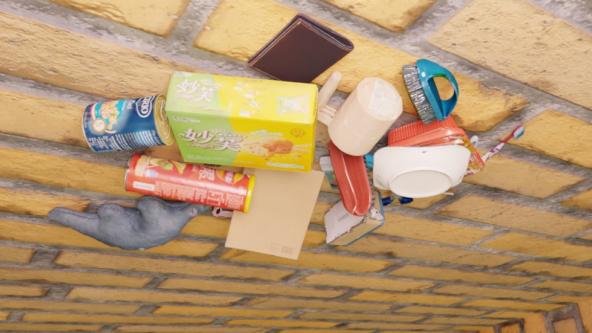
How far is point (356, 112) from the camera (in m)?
0.82
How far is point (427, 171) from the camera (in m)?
0.94
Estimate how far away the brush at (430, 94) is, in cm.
84.2
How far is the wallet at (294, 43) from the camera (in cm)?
76.1
